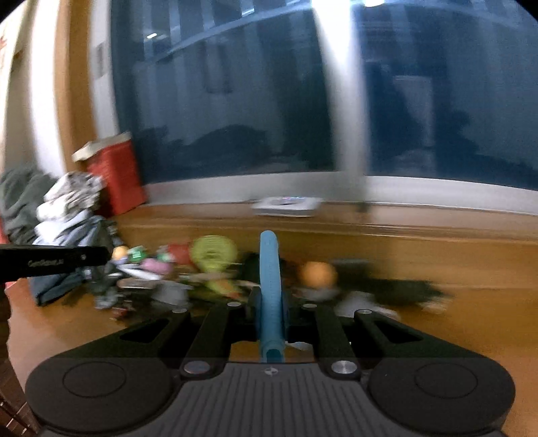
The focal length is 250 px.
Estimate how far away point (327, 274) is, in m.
0.348
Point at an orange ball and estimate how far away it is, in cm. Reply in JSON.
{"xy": [316, 275], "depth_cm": 35.0}
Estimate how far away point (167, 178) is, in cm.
61.9
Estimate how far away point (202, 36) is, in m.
0.418
